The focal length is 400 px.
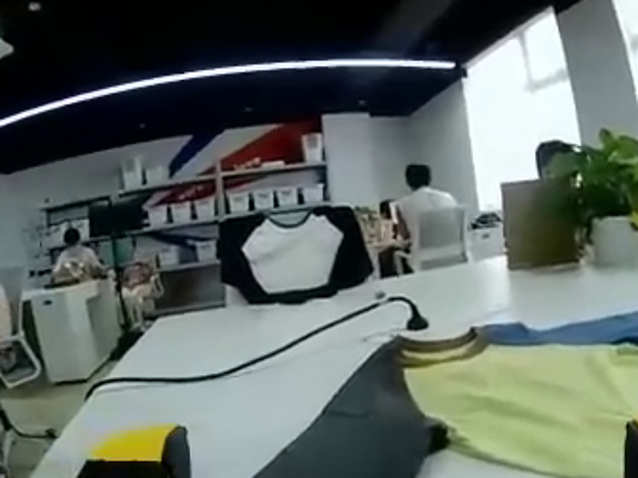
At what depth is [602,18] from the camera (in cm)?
207.1

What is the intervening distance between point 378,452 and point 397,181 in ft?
17.96

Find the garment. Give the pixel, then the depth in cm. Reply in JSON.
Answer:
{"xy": [547, 401], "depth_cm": 29.4}

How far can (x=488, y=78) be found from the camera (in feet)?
12.54

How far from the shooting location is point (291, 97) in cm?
518.1

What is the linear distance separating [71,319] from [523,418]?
11.414 feet

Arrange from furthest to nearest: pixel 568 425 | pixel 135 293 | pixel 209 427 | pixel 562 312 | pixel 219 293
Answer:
pixel 219 293, pixel 135 293, pixel 562 312, pixel 209 427, pixel 568 425

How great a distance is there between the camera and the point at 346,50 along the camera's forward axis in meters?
3.87

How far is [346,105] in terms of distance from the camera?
5.52 metres

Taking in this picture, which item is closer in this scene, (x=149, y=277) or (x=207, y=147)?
(x=149, y=277)

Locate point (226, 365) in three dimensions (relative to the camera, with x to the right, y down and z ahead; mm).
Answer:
(-150, 192, 592)

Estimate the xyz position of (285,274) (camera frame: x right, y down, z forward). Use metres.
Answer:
(-0.104, 0.107, 1.230)

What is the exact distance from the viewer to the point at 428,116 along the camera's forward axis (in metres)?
5.24

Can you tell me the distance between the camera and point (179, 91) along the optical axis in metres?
4.46

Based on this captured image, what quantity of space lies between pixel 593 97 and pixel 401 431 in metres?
3.13

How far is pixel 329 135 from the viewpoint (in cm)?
551.0

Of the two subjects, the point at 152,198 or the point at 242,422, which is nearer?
the point at 242,422

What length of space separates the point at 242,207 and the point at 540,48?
397.6cm

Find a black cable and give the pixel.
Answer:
(259, 363)
